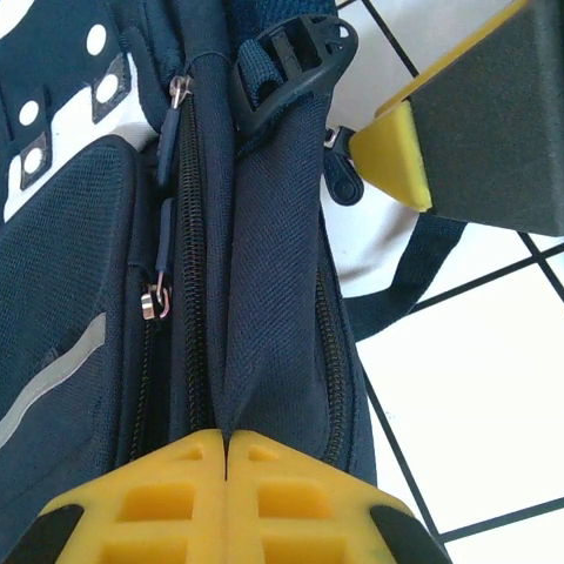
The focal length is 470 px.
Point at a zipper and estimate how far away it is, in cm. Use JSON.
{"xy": [328, 328], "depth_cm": 11.9}
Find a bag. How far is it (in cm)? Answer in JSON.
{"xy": [153, 310], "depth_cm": 13.7}
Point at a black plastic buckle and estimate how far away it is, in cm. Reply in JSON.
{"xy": [311, 49], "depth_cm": 13.2}
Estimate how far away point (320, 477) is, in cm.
7.1
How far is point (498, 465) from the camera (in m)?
0.206
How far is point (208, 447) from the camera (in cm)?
8.3
